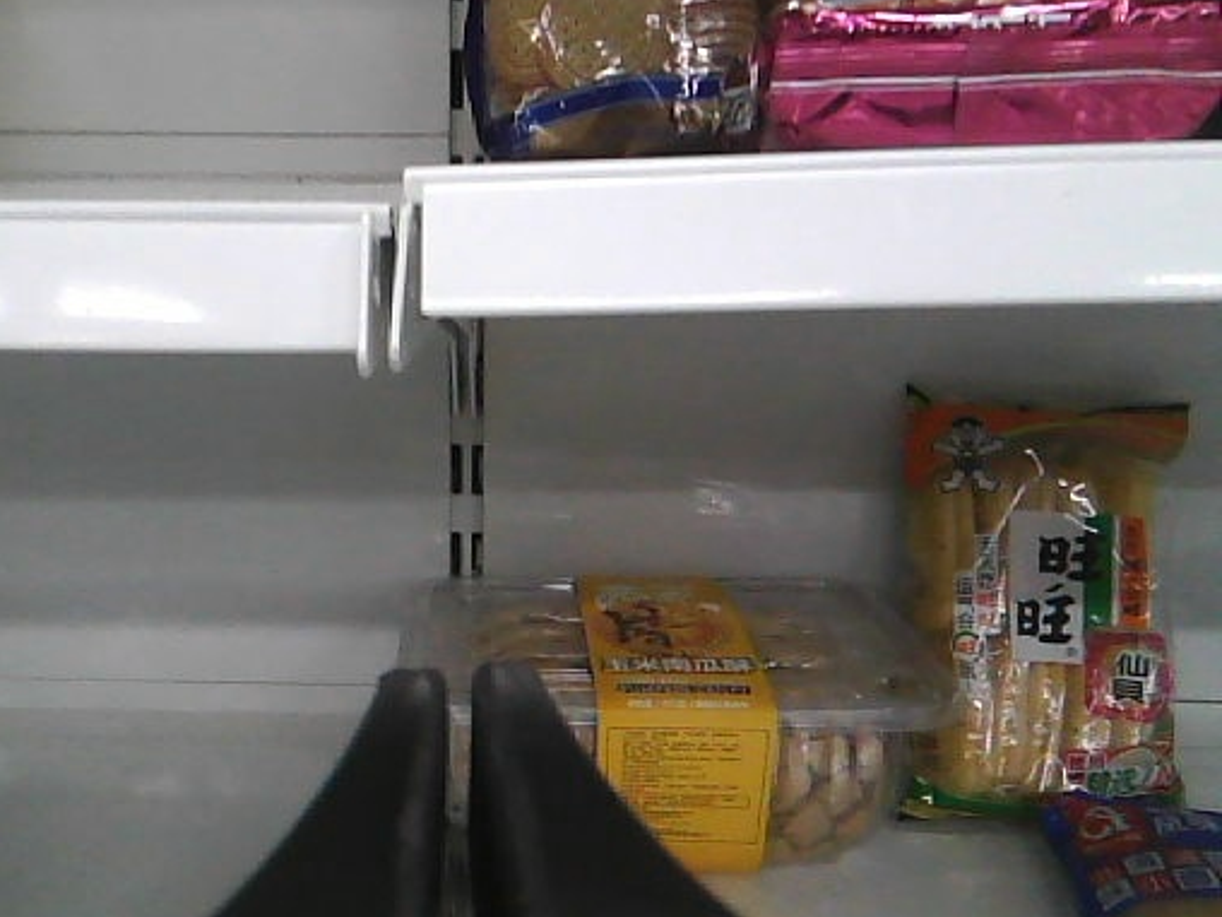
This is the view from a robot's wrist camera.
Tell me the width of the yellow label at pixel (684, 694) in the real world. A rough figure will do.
3 inches
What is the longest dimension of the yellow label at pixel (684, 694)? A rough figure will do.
6 inches
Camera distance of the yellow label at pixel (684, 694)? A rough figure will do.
19 inches
